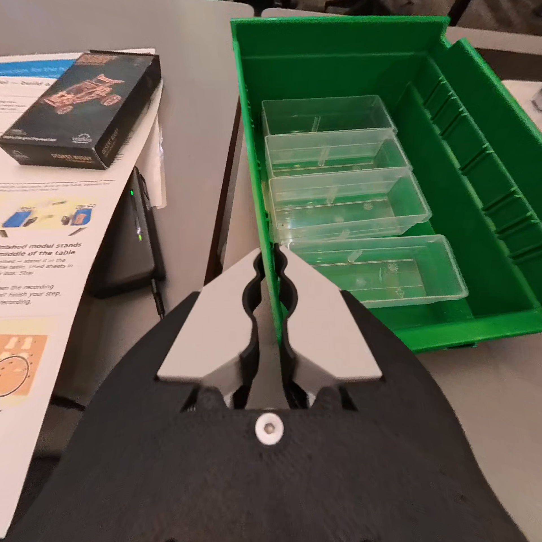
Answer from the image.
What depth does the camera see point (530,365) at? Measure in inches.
8.1 in
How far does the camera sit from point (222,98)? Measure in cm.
30.8 cm
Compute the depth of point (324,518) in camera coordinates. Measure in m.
0.038 m
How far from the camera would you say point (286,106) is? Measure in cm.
25.7 cm
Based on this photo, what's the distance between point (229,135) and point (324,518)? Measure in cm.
32.8 cm
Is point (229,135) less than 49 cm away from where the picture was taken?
Yes
